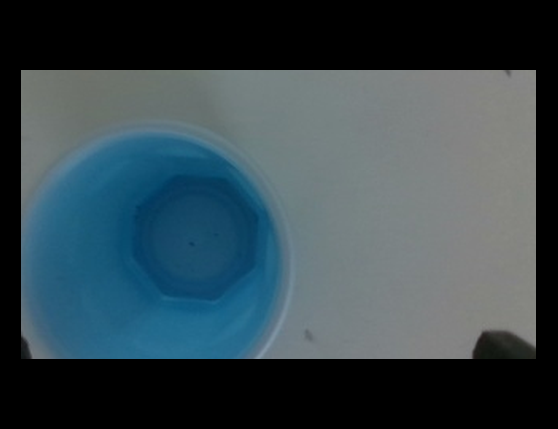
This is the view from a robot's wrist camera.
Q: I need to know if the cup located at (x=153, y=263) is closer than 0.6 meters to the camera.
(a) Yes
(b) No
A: (a)
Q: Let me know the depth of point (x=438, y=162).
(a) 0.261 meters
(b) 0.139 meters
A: (a)
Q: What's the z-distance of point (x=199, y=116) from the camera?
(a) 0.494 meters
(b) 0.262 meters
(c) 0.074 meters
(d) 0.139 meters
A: (b)
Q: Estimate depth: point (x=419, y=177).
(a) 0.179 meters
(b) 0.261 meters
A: (b)
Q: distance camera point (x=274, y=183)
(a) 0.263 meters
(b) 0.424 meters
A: (a)
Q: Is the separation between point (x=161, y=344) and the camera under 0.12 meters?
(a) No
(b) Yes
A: (a)
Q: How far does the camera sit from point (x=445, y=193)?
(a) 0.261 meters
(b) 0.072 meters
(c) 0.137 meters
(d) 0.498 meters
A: (a)
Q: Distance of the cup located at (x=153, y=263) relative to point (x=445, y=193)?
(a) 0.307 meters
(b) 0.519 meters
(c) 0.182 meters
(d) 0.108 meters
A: (d)
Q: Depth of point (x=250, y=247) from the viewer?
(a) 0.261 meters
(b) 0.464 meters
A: (a)
